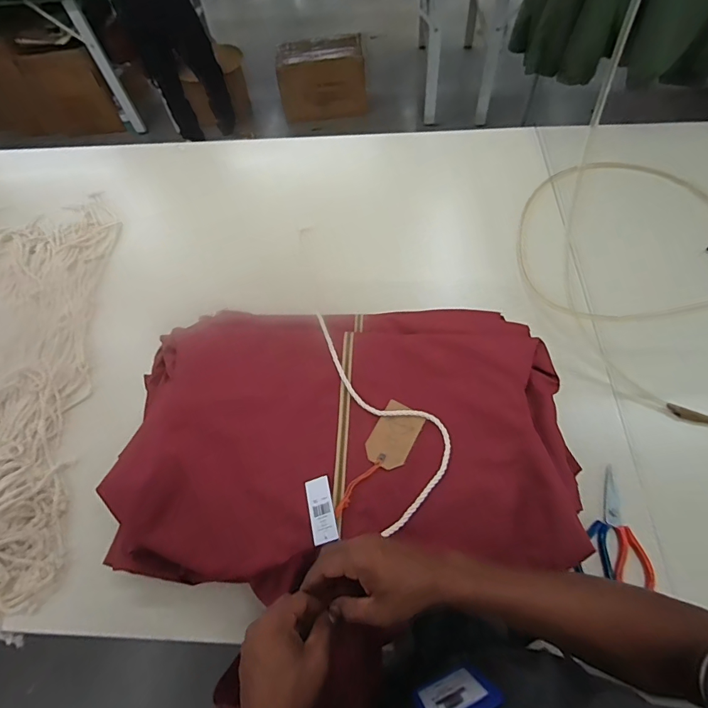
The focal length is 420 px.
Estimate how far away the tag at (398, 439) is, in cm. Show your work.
Endpoints: (406, 406), (374, 463)
Actual size ≈ 9.6 cm
Size in the image = √((406 - 374)² + (463 - 406)²) = 65 px
Depth = focal length · actual size / size in the image = 420 · 9.6 / 65 = 62.0 cm
